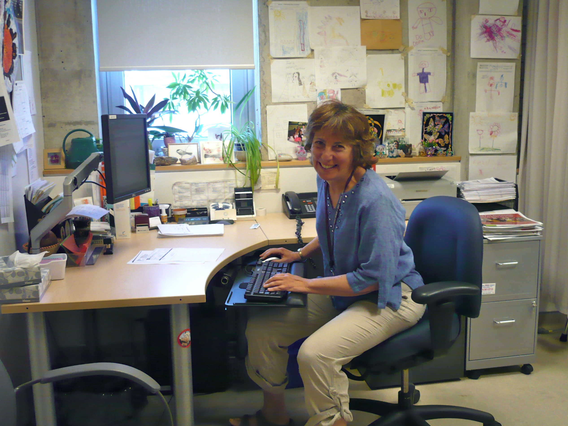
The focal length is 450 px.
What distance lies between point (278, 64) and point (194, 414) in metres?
2.00

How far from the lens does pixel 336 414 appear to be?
143 centimetres

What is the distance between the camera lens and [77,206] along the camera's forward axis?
1.90 m

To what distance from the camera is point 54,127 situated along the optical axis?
259 centimetres

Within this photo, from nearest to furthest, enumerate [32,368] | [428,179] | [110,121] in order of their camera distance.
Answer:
[32,368] < [110,121] < [428,179]

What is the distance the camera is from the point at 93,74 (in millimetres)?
2619

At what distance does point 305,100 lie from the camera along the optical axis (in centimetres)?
281

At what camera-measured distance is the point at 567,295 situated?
2586mm

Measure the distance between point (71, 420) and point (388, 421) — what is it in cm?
124

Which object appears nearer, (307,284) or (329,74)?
(307,284)

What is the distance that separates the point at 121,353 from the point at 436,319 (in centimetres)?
153

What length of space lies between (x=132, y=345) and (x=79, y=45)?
1712mm

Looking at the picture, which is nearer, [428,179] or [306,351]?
[306,351]

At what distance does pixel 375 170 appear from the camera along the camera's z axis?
290 cm

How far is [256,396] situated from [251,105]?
71.1 inches

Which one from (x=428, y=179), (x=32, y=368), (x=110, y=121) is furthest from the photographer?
(x=428, y=179)

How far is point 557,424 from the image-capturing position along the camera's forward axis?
1.91 metres

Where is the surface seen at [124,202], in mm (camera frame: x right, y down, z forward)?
(-780, -53, 2203)

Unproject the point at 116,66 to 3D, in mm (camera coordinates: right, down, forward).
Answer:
(-986, -863, 2649)

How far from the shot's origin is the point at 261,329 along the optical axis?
1.68 m

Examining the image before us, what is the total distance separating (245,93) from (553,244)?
6.99 ft

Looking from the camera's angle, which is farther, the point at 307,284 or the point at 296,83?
the point at 296,83

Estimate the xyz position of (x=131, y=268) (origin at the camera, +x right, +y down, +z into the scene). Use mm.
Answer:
(-571, 208, 1684)
